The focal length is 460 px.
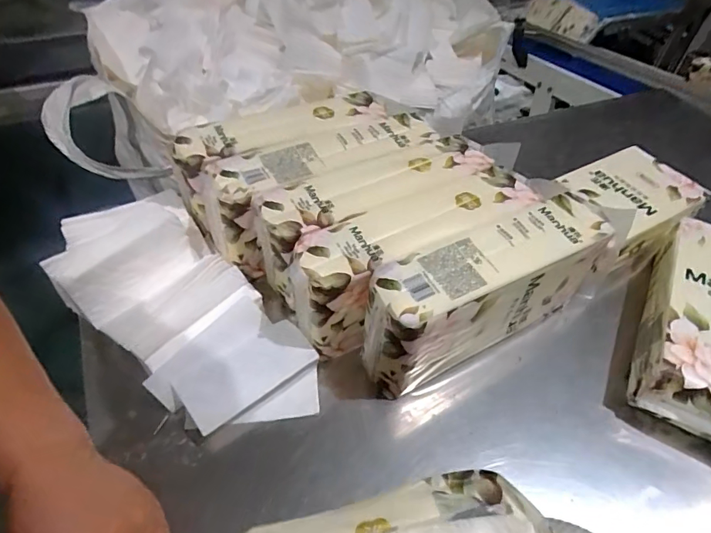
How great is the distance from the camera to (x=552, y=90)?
5.271 ft

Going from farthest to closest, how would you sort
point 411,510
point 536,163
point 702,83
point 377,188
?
point 702,83 → point 536,163 → point 377,188 → point 411,510

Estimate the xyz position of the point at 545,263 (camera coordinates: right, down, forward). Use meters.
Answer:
(0.218, -0.003, 0.511)

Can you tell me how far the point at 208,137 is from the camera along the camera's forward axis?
636mm

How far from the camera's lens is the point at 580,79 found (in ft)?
5.067

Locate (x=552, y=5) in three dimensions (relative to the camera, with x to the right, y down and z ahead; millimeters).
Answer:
(636, -841, 1438)

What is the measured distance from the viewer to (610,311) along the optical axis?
26.88 inches

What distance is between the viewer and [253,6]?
40.58 inches

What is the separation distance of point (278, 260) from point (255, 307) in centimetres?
7.0

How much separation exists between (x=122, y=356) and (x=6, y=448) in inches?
10.49

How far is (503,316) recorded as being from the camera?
22.00 inches

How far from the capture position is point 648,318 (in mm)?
612

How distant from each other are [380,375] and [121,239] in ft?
1.206

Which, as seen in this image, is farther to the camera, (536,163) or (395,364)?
(536,163)

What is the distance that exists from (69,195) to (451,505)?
2195mm

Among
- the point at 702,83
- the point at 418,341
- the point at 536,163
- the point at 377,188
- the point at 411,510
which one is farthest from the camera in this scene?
the point at 702,83

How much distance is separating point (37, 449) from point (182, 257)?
1.131ft

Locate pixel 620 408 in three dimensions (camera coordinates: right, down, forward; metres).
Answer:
(0.339, 0.182, 0.565)

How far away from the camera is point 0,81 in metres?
1.904

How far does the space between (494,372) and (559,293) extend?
147 millimetres

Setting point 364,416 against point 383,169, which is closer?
point 364,416

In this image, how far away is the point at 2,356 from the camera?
1.141 ft

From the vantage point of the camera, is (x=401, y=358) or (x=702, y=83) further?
(x=702, y=83)
